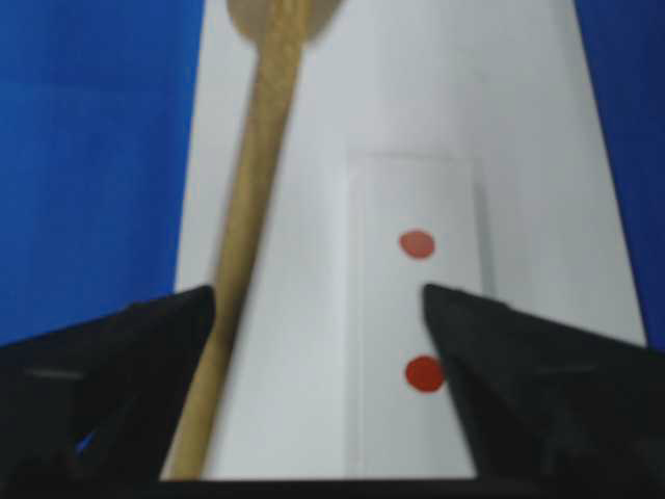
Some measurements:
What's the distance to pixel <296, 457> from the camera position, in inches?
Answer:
11.3
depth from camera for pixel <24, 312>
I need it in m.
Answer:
0.306
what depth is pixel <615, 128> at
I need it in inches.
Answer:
14.6
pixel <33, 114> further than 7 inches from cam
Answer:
yes
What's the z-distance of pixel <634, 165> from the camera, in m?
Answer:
0.361
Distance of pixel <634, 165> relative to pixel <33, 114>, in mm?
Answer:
319
